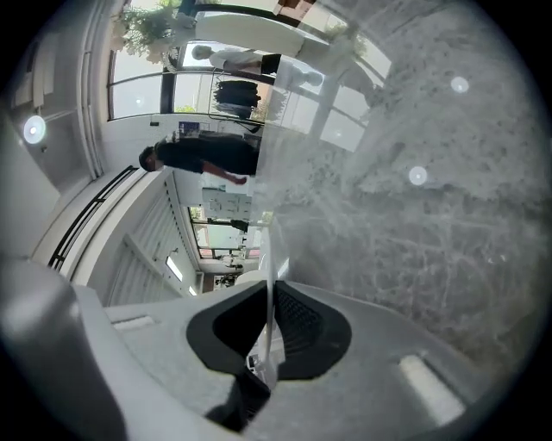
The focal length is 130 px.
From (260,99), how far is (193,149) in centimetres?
199.8

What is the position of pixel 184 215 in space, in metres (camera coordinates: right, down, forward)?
(-2.970, -0.112, 3.807)

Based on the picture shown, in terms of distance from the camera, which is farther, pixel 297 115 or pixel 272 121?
pixel 272 121

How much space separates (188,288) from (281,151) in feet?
19.678

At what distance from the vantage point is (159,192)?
8.376 ft

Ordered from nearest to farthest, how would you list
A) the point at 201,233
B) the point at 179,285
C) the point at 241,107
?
1. the point at 241,107
2. the point at 179,285
3. the point at 201,233

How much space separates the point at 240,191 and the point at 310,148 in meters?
3.031

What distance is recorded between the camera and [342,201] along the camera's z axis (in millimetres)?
92

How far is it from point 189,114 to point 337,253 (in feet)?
11.259

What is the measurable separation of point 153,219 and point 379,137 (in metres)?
3.666

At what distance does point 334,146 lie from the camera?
100 mm

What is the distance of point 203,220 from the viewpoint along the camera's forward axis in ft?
14.639

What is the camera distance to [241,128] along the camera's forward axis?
7.917ft

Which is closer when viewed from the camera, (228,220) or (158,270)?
(158,270)

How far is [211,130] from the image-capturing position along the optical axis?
2300 millimetres

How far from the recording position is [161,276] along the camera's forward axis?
7.779 ft

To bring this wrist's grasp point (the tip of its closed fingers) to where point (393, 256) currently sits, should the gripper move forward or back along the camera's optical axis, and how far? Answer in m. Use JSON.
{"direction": "back", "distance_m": 0.051}

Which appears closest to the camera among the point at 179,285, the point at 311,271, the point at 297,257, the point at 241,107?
the point at 311,271

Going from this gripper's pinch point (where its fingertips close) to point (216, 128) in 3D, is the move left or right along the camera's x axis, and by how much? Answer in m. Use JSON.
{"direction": "left", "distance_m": 1.204}

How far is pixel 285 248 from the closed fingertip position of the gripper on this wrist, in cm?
8.8

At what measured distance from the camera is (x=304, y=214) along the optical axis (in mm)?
145

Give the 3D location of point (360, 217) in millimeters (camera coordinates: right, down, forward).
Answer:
(57, -1, 78)

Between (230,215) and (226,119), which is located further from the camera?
(230,215)

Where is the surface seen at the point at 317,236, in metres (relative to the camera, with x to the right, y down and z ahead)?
(0.042, 0.016, 0.119)

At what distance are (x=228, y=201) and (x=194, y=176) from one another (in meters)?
1.111

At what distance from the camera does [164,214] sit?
114.11 inches

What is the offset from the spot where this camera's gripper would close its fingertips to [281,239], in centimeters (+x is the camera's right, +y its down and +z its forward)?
(1.9, -2.1, 10.1)
